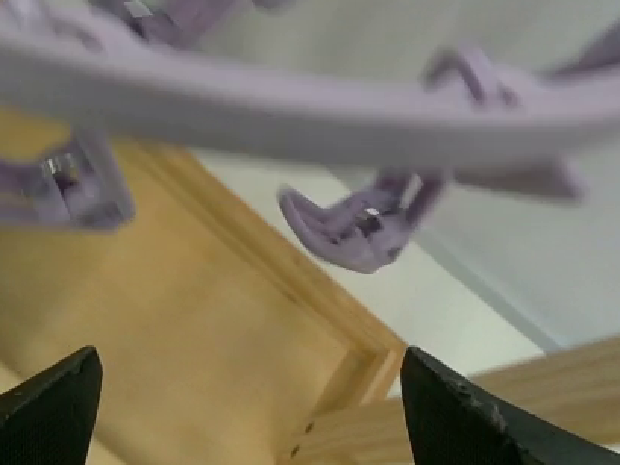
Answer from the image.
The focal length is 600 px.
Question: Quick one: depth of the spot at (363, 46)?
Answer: Around 53.9 cm.

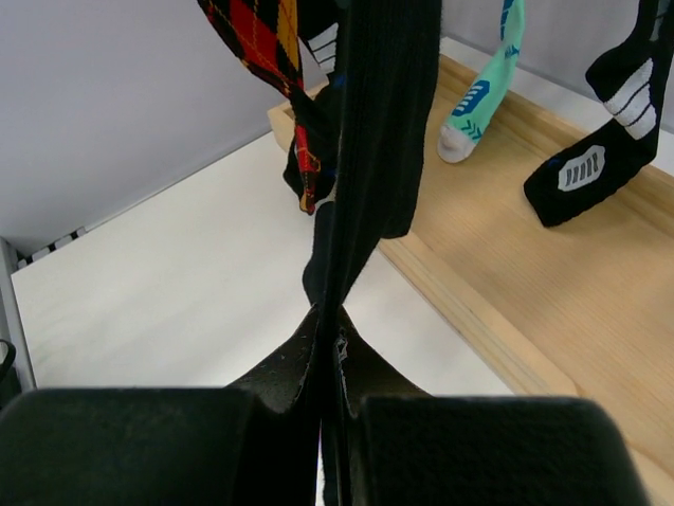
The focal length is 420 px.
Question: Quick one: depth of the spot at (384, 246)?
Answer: Around 40.7 cm.

